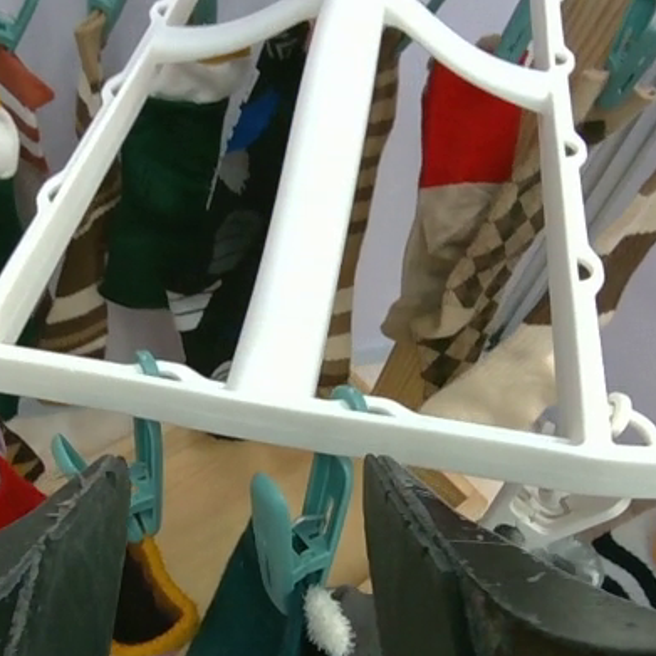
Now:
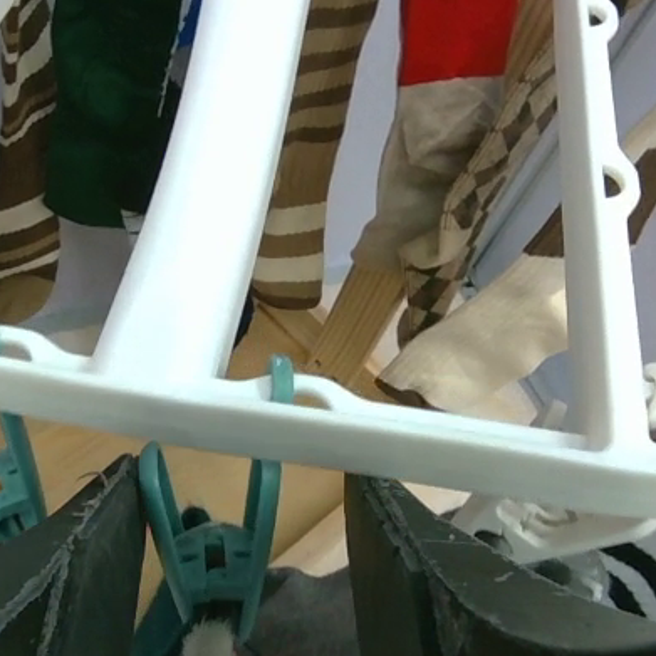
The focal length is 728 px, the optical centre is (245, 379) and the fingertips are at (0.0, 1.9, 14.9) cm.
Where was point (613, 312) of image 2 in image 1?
[578, 351]
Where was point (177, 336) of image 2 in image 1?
[284, 366]
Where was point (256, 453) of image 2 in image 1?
[340, 450]
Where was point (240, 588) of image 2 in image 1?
[325, 560]
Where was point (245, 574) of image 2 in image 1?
[324, 550]
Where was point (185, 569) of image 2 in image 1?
[290, 553]
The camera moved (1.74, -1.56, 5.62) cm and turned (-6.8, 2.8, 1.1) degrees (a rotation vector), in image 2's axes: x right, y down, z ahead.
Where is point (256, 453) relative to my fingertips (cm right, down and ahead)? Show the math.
Match in image 1: (340, 450)
Lens distortion: small
Without the rotation = (340, 450) rotated by (6.8, -2.8, -1.1) degrees = (304, 362)
Parallax in y = 362 - 453 = -91 px
Pixels from centre = 362 - 379 = -17 px
Depth = (focal length * move down - pixels from centre * move ahead) / parallax = (728 * (-1.56) - (-17) * 5.62) / (-91) = (-1135.68 - (-95.54)) / (-91) = -1040.14 / (-91) = 11.4 cm
Right of the camera = (x - centre x) * depth / focal length = (256 - 245) * 11.4 / 728 = 0.2 cm
Down from the camera = (y - centre y) * depth / focal length = (453 - 379) * 11.4 / 728 = 1.2 cm
From the fingertips = (right, down, depth) - fingertips = (0.2, 1.2, 11.4) - (0.0, 1.9, 14.9) = (0.2, -0.7, -3.5) cm
Between the fingers? no
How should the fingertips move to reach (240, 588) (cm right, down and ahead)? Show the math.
Match in image 1: (325, 560)
Lens distortion: small
Without the rotation = (325, 560) rotated by (6.8, -2.8, -1.1) degrees = (290, 469)
Parallax in y = 469 - 588 = -119 px
Pixels from centre = 469 - 379 = 90 px
Depth = (focal length * move down - pixels from centre * move ahead) / parallax = (728 * (-1.56) - 90 * 5.62) / (-119) = (-1135.68 - 505.8) / (-119) = -1641.48 / (-119) = 13.8 cm
Right of the camera = (x - centre x) * depth / focal length = (240 - 245) * 13.8 / 728 = -0.1 cm
Down from the camera = (y - centre y) * depth / focal length = (588 - 379) * 13.8 / 728 = 4.0 cm
From the fingertips = (right, down, depth) - fingertips = (-0.1, 4.0, 13.8) - (0.0, 1.9, 14.9) = (-0.1, 2.1, -1.1) cm
Between the fingers? yes
